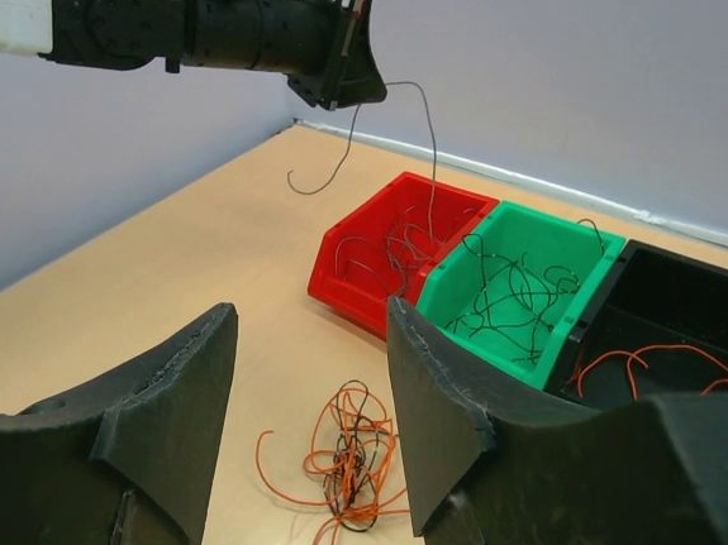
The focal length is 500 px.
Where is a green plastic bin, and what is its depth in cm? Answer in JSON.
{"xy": [537, 253], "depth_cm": 50.2}
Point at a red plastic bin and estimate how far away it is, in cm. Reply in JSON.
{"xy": [377, 256], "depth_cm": 56.2}
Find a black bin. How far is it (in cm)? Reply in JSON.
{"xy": [661, 297], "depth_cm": 43.8}
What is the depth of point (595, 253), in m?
0.46
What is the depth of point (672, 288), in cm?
42.8
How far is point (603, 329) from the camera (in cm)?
45.5
